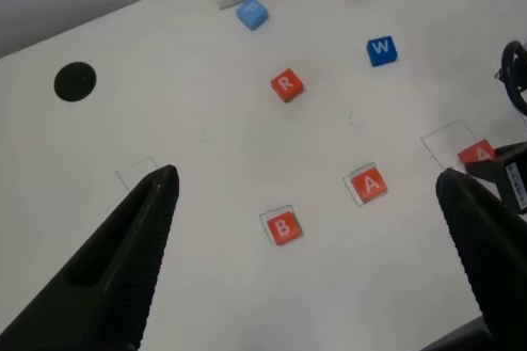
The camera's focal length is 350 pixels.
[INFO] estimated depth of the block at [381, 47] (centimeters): 43
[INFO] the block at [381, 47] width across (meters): 0.03
